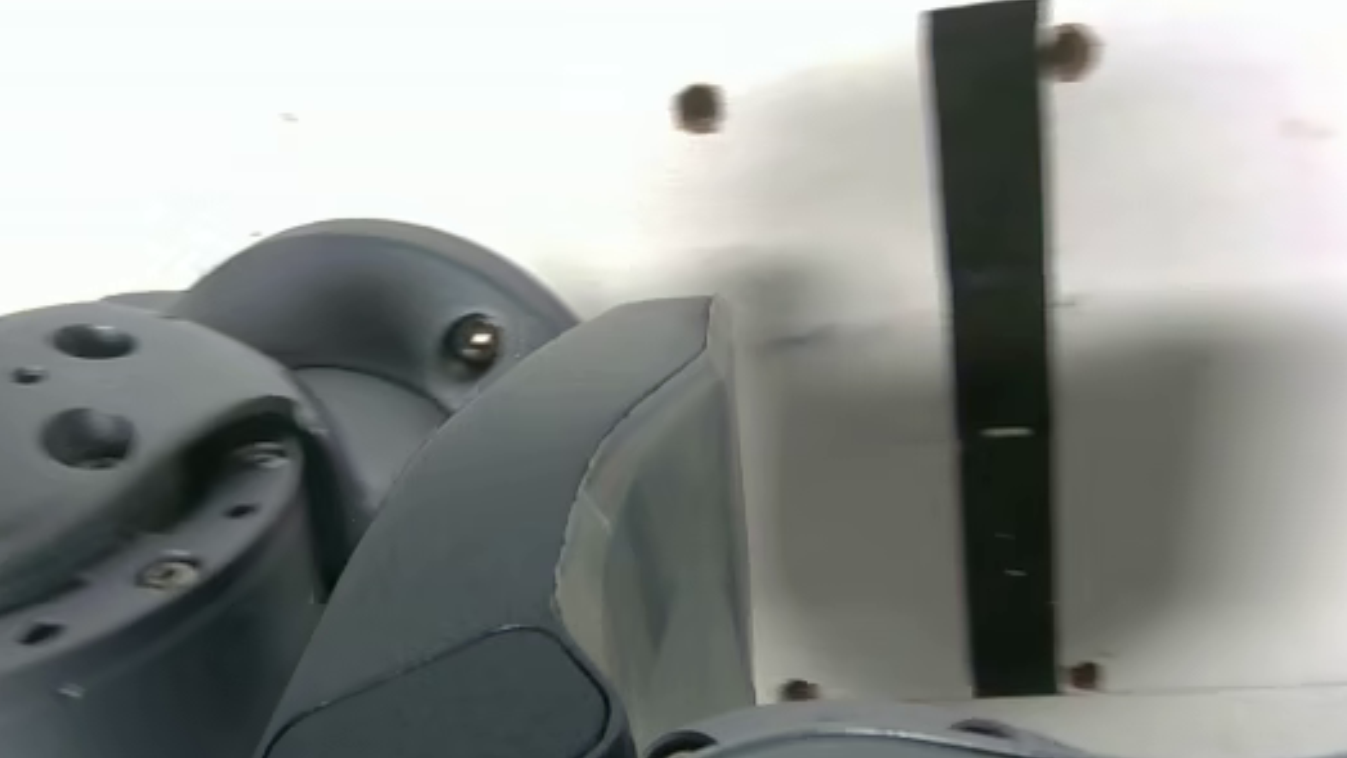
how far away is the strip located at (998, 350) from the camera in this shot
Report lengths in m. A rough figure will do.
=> 0.19 m
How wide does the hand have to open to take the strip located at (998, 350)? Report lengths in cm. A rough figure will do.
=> 2 cm
